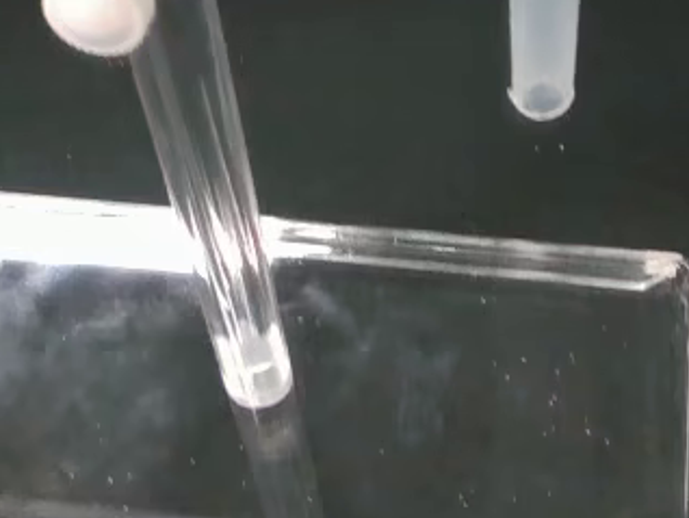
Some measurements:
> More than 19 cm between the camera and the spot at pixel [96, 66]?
yes
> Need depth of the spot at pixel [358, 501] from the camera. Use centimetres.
about 29 cm
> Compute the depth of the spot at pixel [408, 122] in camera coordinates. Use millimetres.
about 363 mm
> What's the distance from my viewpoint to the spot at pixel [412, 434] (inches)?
about 12 in
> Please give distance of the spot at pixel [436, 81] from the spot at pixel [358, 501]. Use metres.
about 0.13 m
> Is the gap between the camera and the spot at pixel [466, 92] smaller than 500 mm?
yes
